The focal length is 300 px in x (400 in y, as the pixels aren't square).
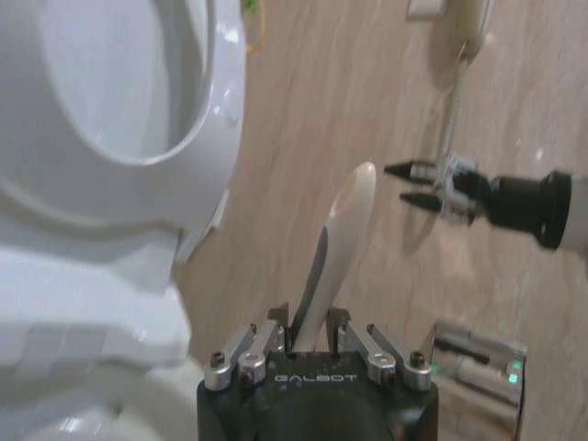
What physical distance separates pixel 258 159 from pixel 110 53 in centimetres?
46.8

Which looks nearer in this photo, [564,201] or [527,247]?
[564,201]

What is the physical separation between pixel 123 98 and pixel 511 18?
0.819 meters

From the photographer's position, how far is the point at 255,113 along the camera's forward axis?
87.5cm

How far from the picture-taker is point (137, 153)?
1.461ft

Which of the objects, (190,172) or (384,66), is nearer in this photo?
(190,172)

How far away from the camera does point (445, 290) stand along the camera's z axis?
2.065 ft

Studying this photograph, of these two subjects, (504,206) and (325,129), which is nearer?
(504,206)

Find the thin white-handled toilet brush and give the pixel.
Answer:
(335, 247)

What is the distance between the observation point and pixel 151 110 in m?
0.461

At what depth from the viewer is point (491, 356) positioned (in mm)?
537

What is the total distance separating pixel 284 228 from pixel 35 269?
1.715ft

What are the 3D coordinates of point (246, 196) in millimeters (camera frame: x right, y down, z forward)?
(-147, -61, 838)

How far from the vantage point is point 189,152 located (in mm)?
407

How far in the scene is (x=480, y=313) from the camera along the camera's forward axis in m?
0.600

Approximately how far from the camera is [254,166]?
2.783 feet

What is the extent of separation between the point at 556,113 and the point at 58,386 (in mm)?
936

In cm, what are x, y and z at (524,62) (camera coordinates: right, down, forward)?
(50.4, -27.4, 66.0)
